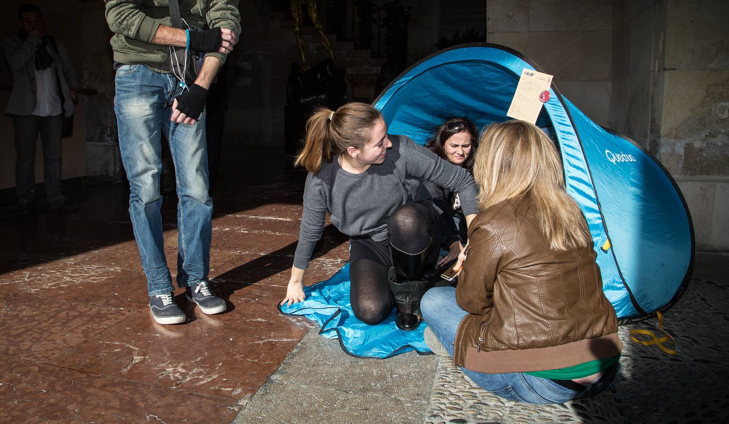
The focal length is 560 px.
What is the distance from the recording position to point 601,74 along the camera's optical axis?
14.5 feet

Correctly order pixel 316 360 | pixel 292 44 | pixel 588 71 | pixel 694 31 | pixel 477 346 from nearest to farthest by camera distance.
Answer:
1. pixel 477 346
2. pixel 316 360
3. pixel 694 31
4. pixel 588 71
5. pixel 292 44

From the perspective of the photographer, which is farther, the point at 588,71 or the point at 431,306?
the point at 588,71

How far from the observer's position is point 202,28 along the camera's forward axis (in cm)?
265

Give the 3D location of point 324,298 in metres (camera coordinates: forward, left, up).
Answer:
(2.79, 0.20, -0.43)

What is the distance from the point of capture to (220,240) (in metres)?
3.99

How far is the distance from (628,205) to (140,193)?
2.13 m

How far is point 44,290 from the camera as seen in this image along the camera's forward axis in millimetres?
2924

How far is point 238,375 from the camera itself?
2084 mm

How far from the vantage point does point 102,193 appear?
5.85 metres

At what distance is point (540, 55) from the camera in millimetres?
4430

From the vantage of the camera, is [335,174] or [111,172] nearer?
[335,174]

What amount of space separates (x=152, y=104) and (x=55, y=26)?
5159 millimetres

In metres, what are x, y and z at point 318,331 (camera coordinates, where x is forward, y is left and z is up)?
(2.48, 0.20, -0.53)

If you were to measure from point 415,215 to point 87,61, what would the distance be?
5.55 metres

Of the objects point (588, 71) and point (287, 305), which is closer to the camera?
point (287, 305)

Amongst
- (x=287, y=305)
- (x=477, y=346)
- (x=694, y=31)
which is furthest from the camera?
(x=694, y=31)

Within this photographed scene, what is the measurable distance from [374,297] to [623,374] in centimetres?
102

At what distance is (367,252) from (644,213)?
126 centimetres

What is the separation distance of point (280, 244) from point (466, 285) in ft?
7.59

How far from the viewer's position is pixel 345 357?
87.7 inches

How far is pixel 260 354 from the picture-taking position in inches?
88.9

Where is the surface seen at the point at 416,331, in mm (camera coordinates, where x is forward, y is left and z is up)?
(2445, -227, -525)
